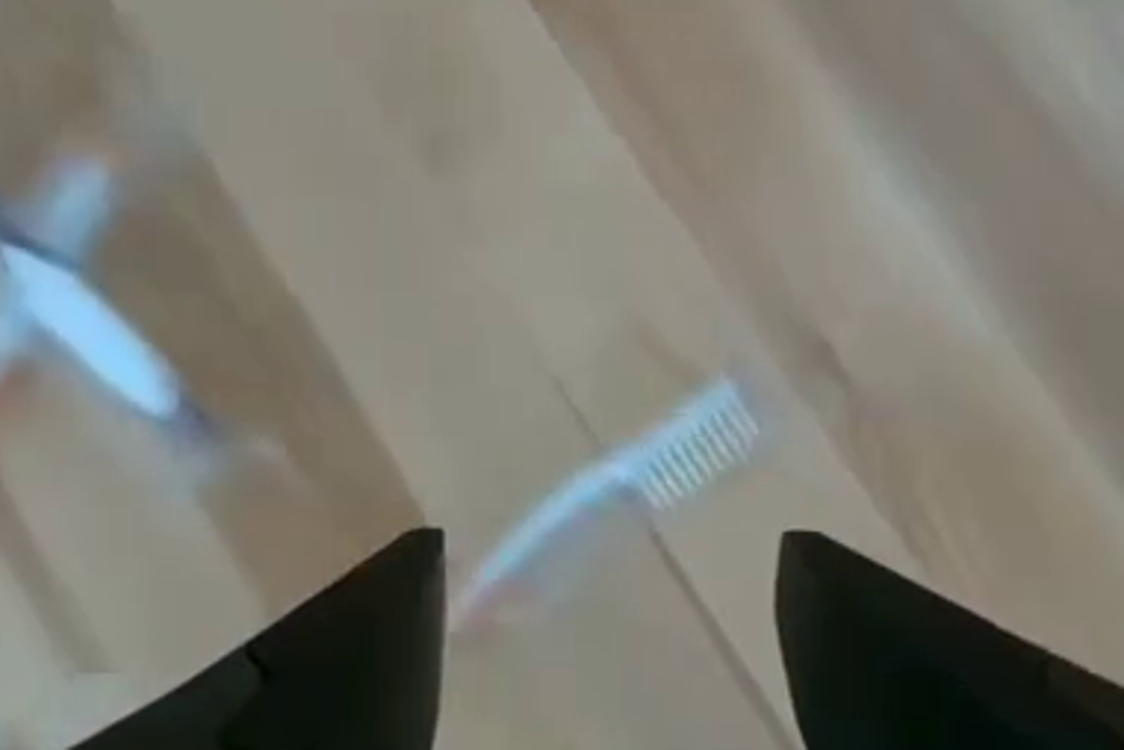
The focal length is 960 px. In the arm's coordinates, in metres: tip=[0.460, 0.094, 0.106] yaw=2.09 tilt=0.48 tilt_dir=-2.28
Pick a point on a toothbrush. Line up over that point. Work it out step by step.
Toothbrush: pixel (703, 441)
Going straight down, the gripper lands at: (657, 530)
Error right in the picture ≈ 0.011 m
Error up in the picture ≈ 0.020 m
Picture right, in the arm's axes = (cos(yaw), sin(yaw)) = (cos(2.09), sin(2.09)) = (-0.496, 0.868)
Picture up, in the arm's axes = (-sin(yaw), cos(yaw)) = (-0.868, -0.496)
Move = error right · picture right + error up · picture up = 0.011 · (-0.496, 0.868) + 0.020 · (-0.868, -0.496) = (-0.023, 0.000) m
Target = tip + move = (0.460, 0.094) + (-0.023, 0.000) = (0.437, 0.094) m
Distance to move = √((-0.023)² + 0.000²) = 0.023 m
Already lined up (within 0.02 m)? 0.023 ≥ 0.02, so no
